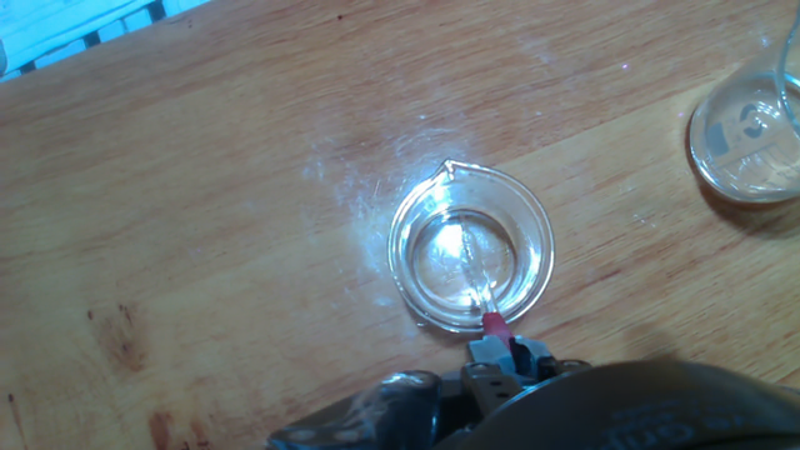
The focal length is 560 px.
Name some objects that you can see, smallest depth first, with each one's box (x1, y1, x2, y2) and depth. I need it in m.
clear glass beaker: [689, 15, 800, 202]; 0.274 m
clear glass beaker: [388, 160, 554, 332]; 0.331 m

